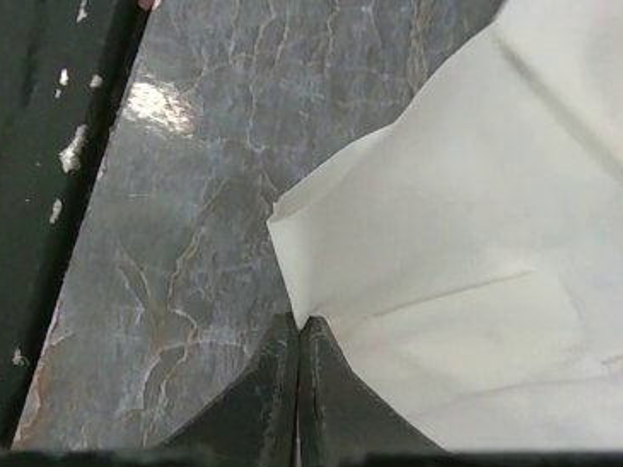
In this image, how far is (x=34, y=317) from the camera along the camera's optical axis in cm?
18.6

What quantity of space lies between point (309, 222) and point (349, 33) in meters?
0.049

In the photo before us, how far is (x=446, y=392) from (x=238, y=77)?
103mm

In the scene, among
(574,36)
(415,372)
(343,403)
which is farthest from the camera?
(415,372)

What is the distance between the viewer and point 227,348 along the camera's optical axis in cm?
19.2

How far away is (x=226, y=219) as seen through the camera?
0.181m

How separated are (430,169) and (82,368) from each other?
0.372 feet

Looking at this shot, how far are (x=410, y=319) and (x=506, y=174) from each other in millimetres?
46

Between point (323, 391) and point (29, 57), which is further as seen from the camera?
point (29, 57)

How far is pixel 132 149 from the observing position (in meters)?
0.174

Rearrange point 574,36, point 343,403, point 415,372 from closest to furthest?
point 343,403, point 574,36, point 415,372

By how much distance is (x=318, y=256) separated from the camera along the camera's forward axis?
0.174m

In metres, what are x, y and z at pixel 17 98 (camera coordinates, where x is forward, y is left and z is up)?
(0.168, 0.074, 0.034)

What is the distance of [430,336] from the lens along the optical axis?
18.2 centimetres

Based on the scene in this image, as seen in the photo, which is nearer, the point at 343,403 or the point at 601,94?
the point at 343,403

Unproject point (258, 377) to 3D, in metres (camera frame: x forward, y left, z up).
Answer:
(0.108, 0.009, -0.023)

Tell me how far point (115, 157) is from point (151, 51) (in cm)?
2.9

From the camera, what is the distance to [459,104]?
170 millimetres

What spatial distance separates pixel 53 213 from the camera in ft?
0.581

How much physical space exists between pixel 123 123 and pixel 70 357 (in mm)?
70

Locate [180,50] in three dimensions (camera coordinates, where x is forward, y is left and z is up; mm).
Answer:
(167, 33, 46)

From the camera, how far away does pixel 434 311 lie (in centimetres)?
18.0

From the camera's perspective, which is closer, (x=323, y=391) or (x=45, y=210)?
(x=323, y=391)
